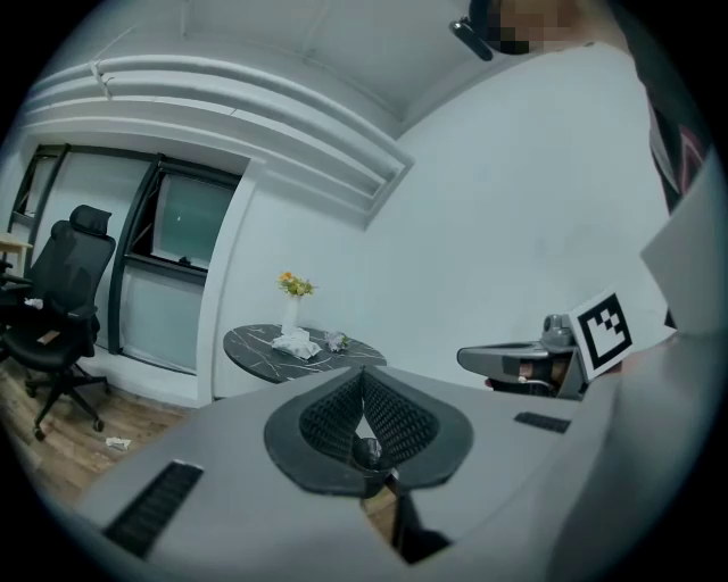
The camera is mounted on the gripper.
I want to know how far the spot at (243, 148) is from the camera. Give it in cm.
87.6 cm

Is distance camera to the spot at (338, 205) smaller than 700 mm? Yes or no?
no

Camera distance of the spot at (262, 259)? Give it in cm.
106.4 cm

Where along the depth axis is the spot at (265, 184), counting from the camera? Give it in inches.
40.7 in

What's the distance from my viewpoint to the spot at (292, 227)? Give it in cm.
116.6 cm

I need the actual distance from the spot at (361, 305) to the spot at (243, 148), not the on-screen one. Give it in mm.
1474 mm

